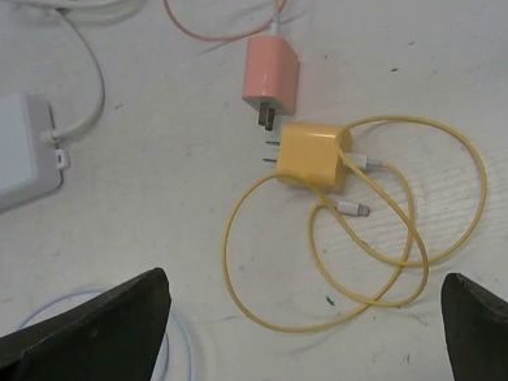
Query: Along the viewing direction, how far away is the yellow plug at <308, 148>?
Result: ~33.6cm
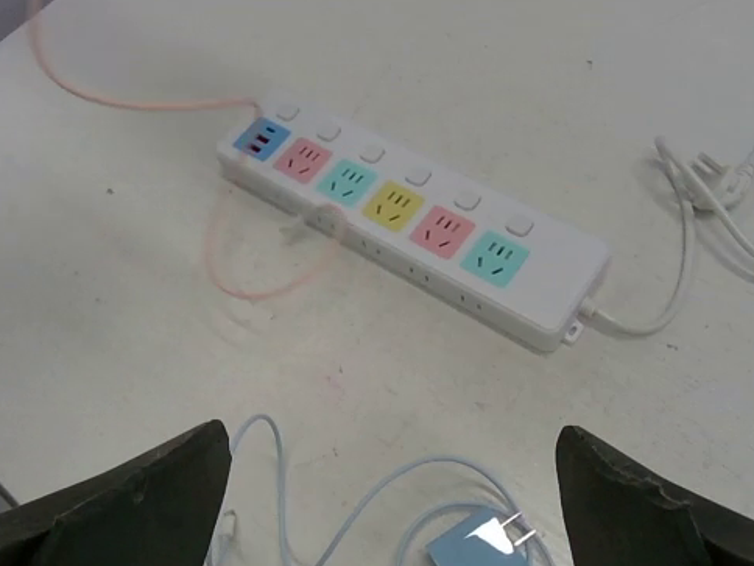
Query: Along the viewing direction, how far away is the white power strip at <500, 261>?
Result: ~39.8cm
